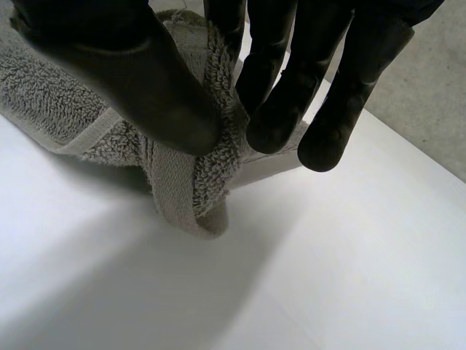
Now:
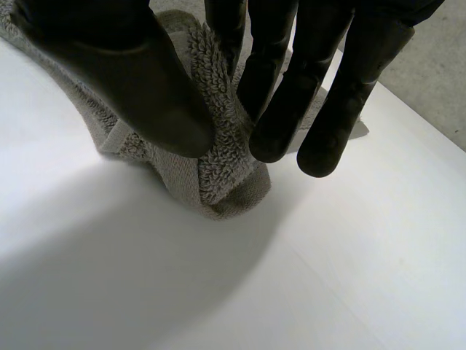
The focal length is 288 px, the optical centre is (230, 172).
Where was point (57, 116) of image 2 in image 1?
[16, 168]
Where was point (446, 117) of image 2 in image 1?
[413, 127]
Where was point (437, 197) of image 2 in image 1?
[402, 210]
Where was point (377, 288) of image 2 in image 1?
[338, 312]
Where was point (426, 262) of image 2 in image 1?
[388, 279]
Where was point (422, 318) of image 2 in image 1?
[382, 337]
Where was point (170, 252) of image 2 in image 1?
[128, 297]
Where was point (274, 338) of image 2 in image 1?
out of view
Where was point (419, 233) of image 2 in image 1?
[383, 250]
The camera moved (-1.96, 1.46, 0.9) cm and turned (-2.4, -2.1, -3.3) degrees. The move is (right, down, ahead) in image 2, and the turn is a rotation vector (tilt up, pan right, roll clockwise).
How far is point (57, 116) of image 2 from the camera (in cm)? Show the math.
Match in image 1: (16, 168)
Lens distortion: small
Without the rotation = (16, 168) rotated by (2.4, 2.1, 3.3) degrees = (32, 144)
Disparity in y = 144 - 116 = 28 px
Pixels from centre = 144 - 172 = -28 px
Depth = (focal length * move down - pixels from centre * move ahead) / disparity = (288 * 1.46 - (-28) * 0.9) / 28 = (420.48 - (-25.2)) / 28 = 445.68 / 28 = 15.9 cm
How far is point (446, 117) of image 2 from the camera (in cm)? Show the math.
Match in image 1: (413, 127)
Lens distortion: small
Without the rotation = (413, 127) rotated by (2.4, 2.1, 3.3) degrees = (432, 125)
Disparity in x = 432 - 446 = -14 px
Pixels from centre = 432 - 230 = 202 px
Depth = (focal length * move right - pixels from centre * move ahead) / disparity = (288 * (-1.96) - 202 * 0.9) / (-14) = (-564.48 - 181.8) / (-14) = -746.28 / (-14) = 53.3 cm
